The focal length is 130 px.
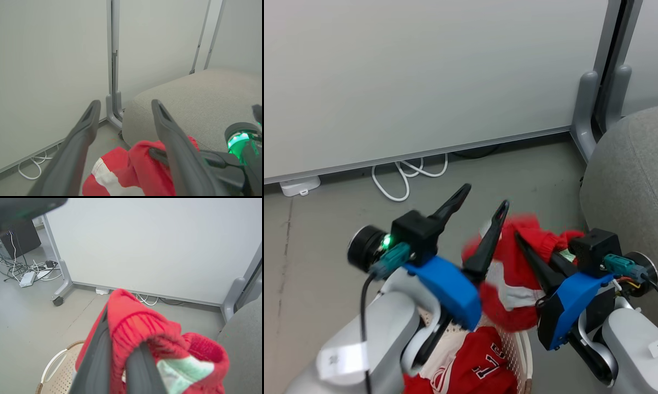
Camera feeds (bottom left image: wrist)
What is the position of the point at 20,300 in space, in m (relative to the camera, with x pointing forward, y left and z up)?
(0.885, 0.796, -0.033)

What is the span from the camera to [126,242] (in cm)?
64.4

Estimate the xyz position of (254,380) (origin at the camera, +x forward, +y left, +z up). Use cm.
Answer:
(27.3, -24.8, -17.0)

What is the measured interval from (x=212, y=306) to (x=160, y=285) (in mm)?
344

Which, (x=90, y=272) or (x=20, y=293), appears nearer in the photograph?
(x=90, y=272)

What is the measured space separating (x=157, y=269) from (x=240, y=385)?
1.719ft

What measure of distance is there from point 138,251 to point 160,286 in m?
0.227

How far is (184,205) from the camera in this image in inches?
19.57

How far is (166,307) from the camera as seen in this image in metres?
0.820

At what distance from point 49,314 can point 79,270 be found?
1.089ft

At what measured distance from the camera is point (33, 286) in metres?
1.022

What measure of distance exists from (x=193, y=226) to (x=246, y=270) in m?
0.299

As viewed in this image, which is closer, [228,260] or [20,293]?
[228,260]

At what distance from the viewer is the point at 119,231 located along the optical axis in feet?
2.022

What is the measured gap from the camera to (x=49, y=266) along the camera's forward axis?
1.223 m

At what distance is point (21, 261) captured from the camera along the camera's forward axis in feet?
4.496

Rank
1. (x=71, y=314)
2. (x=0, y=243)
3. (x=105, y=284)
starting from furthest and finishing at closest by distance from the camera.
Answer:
(x=0, y=243), (x=105, y=284), (x=71, y=314)

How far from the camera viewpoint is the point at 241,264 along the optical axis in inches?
22.51

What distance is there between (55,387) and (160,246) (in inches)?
26.74

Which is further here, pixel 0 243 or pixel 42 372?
pixel 0 243

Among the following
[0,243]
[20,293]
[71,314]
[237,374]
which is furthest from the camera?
[0,243]

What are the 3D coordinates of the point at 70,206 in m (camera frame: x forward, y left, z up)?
(0.601, 0.289, 0.430)

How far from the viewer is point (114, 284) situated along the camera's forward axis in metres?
0.833
